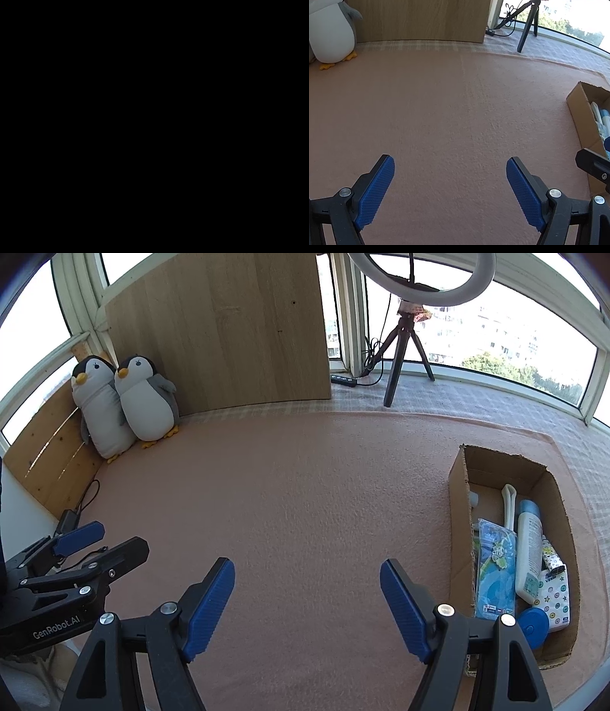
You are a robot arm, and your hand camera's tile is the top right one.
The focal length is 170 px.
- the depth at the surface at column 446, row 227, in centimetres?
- 20.3 centimetres, roughly.
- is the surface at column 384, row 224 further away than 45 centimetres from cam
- Nope
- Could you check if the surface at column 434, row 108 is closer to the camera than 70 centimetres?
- Yep
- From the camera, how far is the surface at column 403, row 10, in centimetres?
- It's about 35.3 centimetres away.
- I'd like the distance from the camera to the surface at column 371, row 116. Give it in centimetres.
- The surface at column 371, row 116 sits about 27.6 centimetres away.
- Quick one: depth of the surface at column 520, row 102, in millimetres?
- Approximately 346 millimetres.
